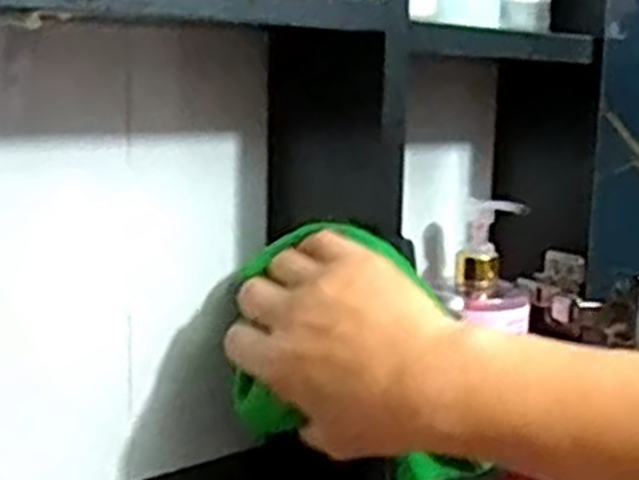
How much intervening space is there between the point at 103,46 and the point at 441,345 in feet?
0.702

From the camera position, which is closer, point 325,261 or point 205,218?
point 325,261

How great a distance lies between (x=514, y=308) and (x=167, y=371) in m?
0.218

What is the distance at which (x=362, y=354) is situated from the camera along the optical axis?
41.1cm

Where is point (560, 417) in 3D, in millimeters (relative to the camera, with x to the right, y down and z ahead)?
(92, 68, 357)

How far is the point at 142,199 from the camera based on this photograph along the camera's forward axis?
500 millimetres

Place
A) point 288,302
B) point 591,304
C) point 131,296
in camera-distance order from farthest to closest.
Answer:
point 591,304, point 131,296, point 288,302

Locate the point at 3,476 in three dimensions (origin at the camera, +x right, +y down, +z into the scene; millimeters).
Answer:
(-154, 116, 483)

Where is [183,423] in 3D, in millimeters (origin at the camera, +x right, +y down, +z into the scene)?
(-74, 101, 533)

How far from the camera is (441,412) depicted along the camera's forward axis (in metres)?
0.381

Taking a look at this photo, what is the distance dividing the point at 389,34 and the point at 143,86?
12.7 centimetres

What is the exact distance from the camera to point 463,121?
62.6 centimetres

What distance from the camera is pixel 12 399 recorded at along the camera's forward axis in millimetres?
481

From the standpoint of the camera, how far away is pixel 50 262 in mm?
478

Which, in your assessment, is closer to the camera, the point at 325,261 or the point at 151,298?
the point at 325,261

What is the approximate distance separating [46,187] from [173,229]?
73mm

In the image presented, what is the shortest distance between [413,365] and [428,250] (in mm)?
243

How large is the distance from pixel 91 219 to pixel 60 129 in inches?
1.94

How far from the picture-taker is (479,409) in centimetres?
37.3

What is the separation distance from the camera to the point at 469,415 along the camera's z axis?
1.226ft

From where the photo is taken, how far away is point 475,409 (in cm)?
37.3

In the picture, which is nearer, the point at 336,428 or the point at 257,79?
the point at 336,428

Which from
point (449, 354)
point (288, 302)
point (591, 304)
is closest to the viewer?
point (449, 354)
